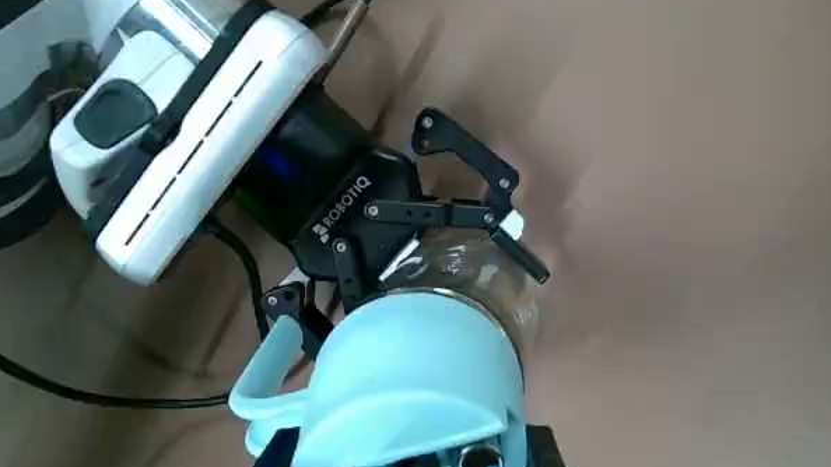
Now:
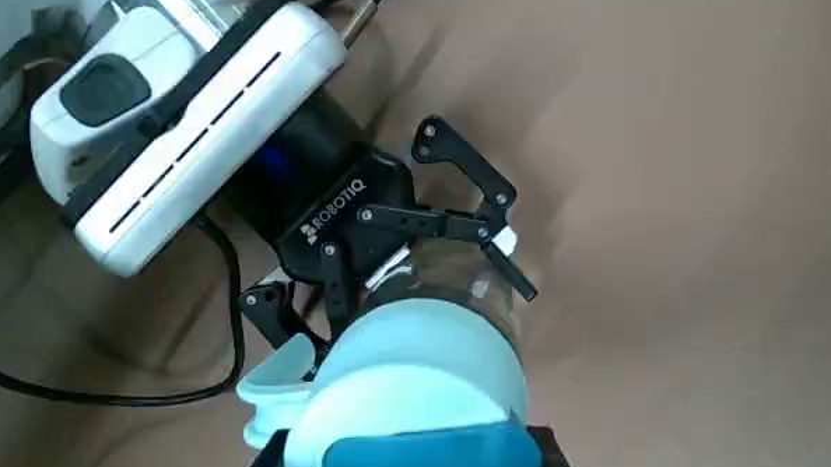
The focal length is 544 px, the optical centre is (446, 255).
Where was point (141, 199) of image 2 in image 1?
[150, 211]
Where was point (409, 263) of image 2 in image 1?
[419, 254]
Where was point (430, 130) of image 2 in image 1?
[427, 122]
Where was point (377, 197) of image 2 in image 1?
[381, 192]
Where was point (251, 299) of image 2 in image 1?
[272, 300]
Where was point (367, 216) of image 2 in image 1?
[373, 211]
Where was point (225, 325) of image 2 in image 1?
[253, 327]
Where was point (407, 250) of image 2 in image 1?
[417, 242]
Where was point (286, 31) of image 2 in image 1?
[265, 40]
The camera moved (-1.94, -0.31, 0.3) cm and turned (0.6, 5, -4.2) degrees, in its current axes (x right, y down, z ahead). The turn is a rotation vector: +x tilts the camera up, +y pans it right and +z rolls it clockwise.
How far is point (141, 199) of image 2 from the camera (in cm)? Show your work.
Match in image 1: (150, 211)
Lens distortion: small
Corrected for the turn = (150, 211) rotated by (-0.6, -5, 4.2) degrees = (90, 190)
Parallax in x = 90 - 141 = -51 px
Pixels from centre = 90 - 446 = -356 px
Depth = (focal length × move right - pixels from centre × move ahead) / parallax = (544 × (-1.94) - (-356) × 0.3) / (-51) = (-1055.36 - (-106.8)) / (-51) = -948.56 / (-51) = 18.6 cm
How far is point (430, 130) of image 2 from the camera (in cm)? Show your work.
Match in image 1: (427, 122)
Lens distortion: small
Corrected for the turn = (427, 122) rotated by (-0.6, -5, 4.2) degrees = (389, 124)
Parallax in x = 389 - 430 = -41 px
Pixels from centre = 389 - 446 = -57 px
Depth = (focal length × move right - pixels from centre × move ahead) / parallax = (544 × (-1.94) - (-57) × 0.3) / (-41) = (-1055.36 - (-17.1)) / (-41) = -1038.26 / (-41) = 25.3 cm
